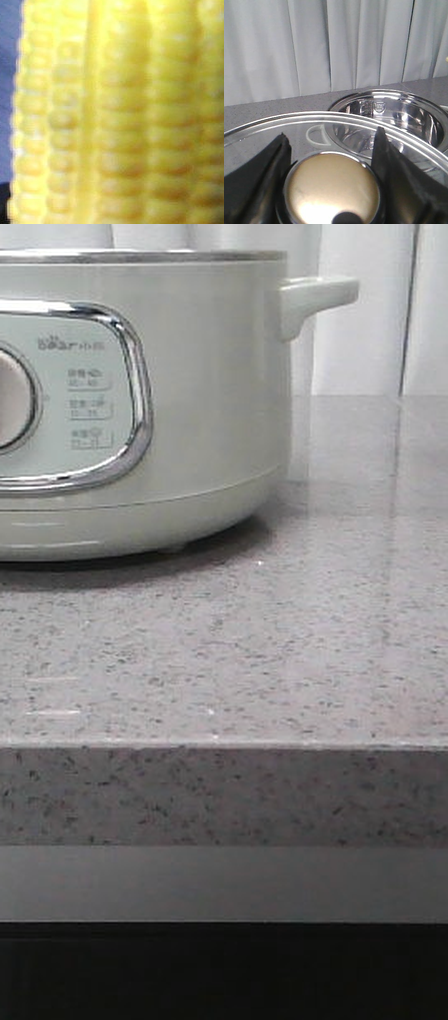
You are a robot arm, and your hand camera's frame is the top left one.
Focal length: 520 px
Tell me how far into the scene the spot at 162,87 sits, measured from the camera.
Options: 8.1cm | 3.8cm

8.1cm

So how far away from us is the spot at 164,159 in this picture?
Options: 3.9cm | 0.9cm | 1.9cm | 8.1cm

8.1cm

Please give distance of the spot at 192,93 from the yellow corn located at 135,79.

1.0cm

